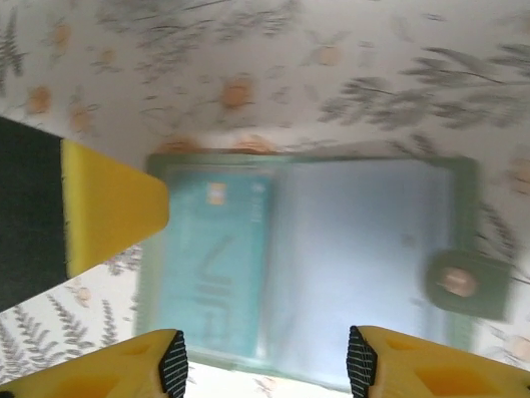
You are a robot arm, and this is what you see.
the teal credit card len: 0.087 metres.
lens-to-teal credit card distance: 0.190 metres.
